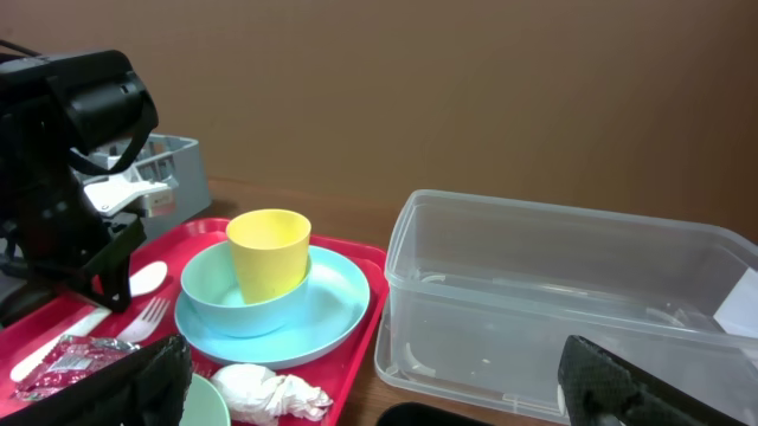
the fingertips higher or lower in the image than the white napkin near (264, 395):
Higher.
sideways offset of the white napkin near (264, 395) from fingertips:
3 in left.
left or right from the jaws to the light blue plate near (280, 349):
Left.
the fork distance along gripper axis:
8 in.
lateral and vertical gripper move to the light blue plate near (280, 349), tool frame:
3 in left; 7 in down.
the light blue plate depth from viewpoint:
13 in.
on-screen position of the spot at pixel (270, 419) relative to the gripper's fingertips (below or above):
Below.
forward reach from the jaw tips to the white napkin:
5 in.
